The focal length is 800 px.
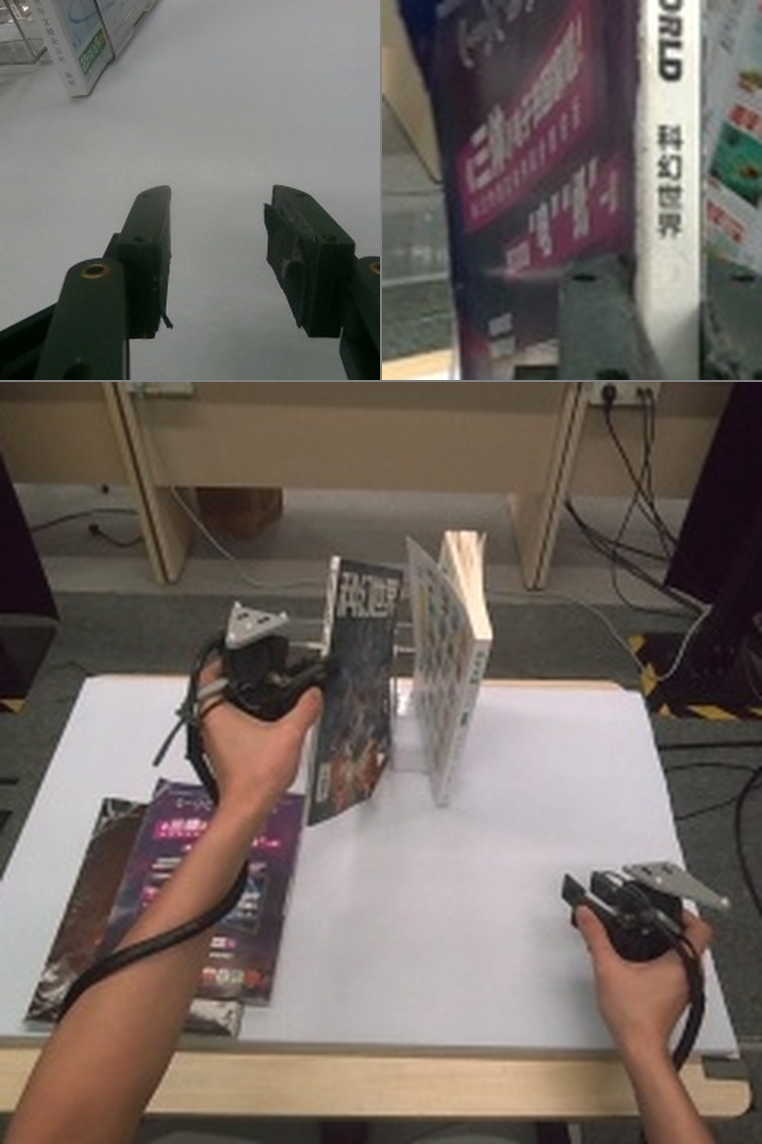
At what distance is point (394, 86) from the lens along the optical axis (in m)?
2.023

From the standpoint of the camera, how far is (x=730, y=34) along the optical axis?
0.803 ft

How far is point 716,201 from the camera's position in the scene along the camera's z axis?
0.267 m

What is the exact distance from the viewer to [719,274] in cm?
10.4

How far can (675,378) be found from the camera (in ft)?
0.299

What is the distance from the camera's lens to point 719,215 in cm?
26.8

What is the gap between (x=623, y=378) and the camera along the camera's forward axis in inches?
3.10

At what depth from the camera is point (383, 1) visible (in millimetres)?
1527
